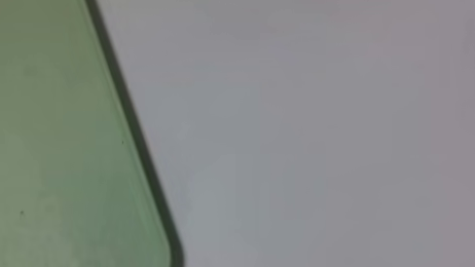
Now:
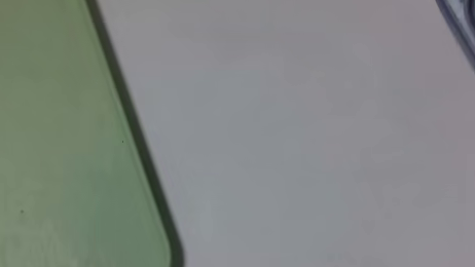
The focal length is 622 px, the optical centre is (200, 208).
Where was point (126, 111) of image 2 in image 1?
[126, 112]
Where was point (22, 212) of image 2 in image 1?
[21, 213]
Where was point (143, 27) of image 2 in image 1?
[142, 27]
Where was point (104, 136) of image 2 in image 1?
[104, 136]
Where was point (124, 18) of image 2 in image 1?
[124, 19]
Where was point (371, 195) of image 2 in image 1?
[371, 196]
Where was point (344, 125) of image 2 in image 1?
[344, 126]
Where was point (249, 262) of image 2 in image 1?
[249, 263]
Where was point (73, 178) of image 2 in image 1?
[73, 179]
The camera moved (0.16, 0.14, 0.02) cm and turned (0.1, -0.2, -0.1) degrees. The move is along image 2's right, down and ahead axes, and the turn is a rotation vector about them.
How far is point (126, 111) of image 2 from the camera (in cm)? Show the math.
Same point in image 1: (126, 112)
Lens distortion: small
Without the rotation = (126, 112) rotated by (-0.1, 0.2, 0.1) degrees = (128, 113)
Disparity in x = 128 - 126 = 2 px, too small to triangulate
Depth by eye ≈ 40.5 cm
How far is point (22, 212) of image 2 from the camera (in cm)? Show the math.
Same point in image 1: (21, 213)
Lens distortion: small
Without the rotation = (21, 213) rotated by (-0.1, 0.2, 0.1) degrees = (23, 214)
Disparity in y = 214 - 212 = 2 px, too small to triangulate
Depth by eye ≈ 40.0 cm
